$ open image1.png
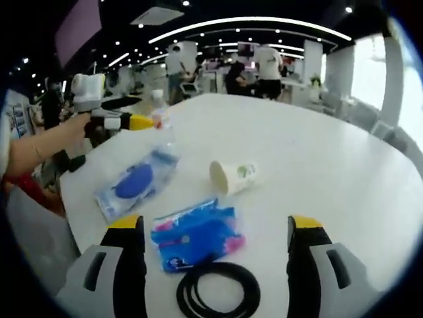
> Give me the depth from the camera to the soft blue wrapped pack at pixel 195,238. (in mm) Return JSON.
{"value_mm": 174}
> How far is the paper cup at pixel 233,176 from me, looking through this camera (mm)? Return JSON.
{"value_mm": 225}
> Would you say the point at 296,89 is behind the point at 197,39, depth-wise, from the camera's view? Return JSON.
{"value": false}
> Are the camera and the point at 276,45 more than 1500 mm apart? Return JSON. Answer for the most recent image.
{"value": true}
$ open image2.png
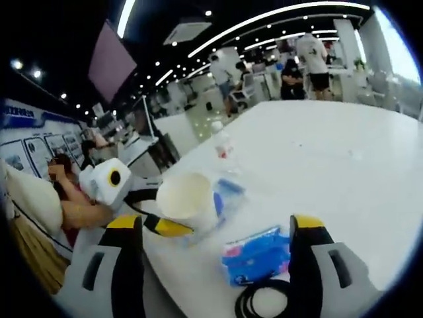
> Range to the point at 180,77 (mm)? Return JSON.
{"value_mm": 4078}
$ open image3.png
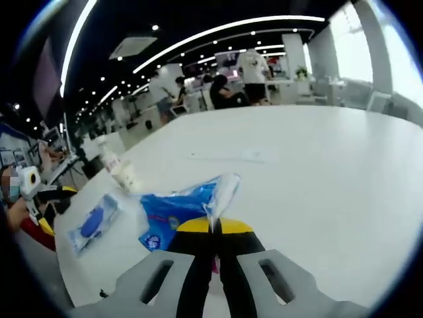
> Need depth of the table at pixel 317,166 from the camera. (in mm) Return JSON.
{"value_mm": 256}
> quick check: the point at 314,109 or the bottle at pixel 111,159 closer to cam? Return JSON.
{"value": "bottle at pixel 111,159"}
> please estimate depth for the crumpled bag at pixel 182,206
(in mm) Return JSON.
{"value_mm": 135}
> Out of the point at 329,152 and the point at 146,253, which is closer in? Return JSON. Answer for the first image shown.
{"value": "point at 146,253"}
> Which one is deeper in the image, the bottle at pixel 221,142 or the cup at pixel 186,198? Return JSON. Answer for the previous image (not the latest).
{"value": "bottle"}
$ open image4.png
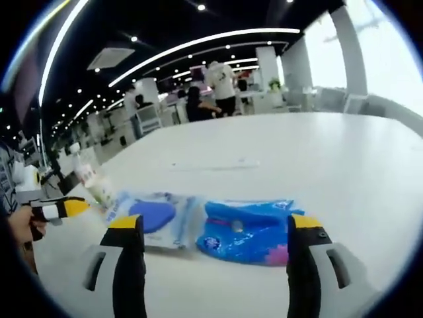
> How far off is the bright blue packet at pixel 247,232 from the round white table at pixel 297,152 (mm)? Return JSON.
{"value_mm": 272}
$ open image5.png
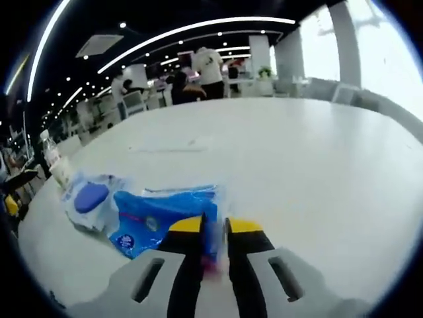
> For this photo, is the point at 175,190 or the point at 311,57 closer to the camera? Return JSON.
{"value": "point at 175,190"}
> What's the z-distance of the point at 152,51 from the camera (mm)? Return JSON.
{"value_mm": 3587}
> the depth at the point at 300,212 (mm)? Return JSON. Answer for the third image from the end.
{"value_mm": 182}
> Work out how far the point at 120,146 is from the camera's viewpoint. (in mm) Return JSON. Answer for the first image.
{"value_mm": 441}
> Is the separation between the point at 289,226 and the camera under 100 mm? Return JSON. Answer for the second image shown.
{"value": false}
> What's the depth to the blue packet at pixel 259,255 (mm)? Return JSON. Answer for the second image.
{"value_mm": 191}
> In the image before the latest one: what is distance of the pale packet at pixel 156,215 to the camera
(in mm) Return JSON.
{"value_mm": 210}
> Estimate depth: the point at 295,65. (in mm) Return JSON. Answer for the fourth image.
{"value_mm": 3352}
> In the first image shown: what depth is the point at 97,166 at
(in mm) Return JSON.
{"value_mm": 346}
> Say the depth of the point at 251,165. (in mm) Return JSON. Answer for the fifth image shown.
{"value_mm": 211}
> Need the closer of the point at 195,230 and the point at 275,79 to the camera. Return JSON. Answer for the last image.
{"value": "point at 195,230"}
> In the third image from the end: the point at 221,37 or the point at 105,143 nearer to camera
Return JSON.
{"value": "point at 105,143"}
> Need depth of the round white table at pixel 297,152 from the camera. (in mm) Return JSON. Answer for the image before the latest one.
{"value_mm": 328}
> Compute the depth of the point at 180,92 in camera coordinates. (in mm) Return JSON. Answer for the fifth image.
{"value_mm": 2145}
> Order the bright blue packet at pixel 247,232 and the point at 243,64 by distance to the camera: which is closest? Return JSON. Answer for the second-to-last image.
{"value": "bright blue packet at pixel 247,232"}
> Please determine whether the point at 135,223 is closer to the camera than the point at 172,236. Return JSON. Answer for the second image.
{"value": true}
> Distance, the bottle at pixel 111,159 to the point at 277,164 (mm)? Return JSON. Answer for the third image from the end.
{"value_mm": 451}
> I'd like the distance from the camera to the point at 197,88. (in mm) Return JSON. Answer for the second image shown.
{"value_mm": 4372}
